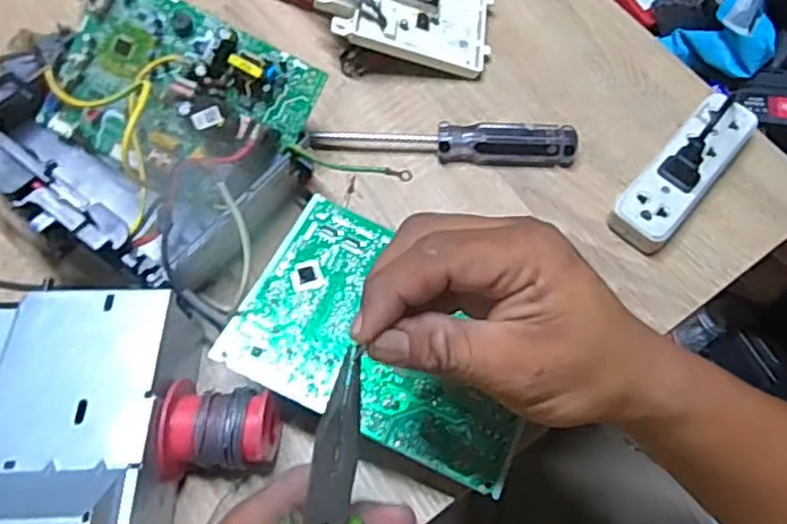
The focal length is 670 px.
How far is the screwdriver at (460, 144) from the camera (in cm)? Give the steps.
Edges: (308, 144), (578, 144)
True size parallel to the image plane ≈ 19.9 cm
Size in pixels = 578 - 308 = 270 px
Depth = focal length · true size / size in pixels = 670 · 19.9 / 270 = 49.4 cm
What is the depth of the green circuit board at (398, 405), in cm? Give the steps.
Edges: (245, 296), (522, 436)
True size parallel to the image plane ≈ 18.0 cm
Size in pixels = √((522 - 245)² + (436 - 296)²) = 310 px
Depth = focal length · true size / size in pixels = 670 · 18.0 / 310 = 38.9 cm
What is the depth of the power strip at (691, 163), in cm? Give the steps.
Edges: (744, 105), (627, 242)
True size parallel to the image plane ≈ 13.4 cm
Size in pixels = √((744 - 627)² + (242 - 105)²) = 180 px
Depth = focal length · true size / size in pixels = 670 · 13.4 / 180 = 49.9 cm
